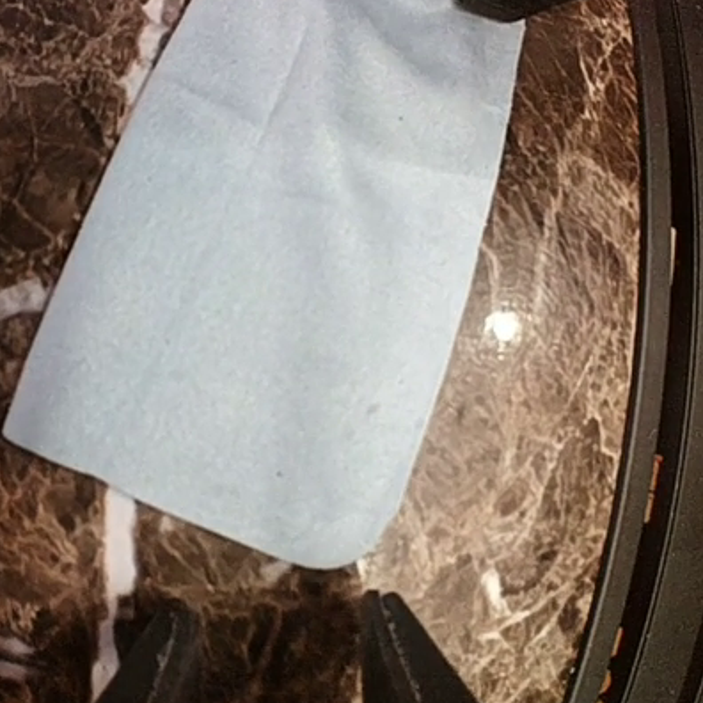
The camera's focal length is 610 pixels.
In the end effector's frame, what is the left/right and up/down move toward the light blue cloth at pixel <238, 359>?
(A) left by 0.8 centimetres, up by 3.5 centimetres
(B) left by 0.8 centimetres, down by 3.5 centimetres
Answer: A
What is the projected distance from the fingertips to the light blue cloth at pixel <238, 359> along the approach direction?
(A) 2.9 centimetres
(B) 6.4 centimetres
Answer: A
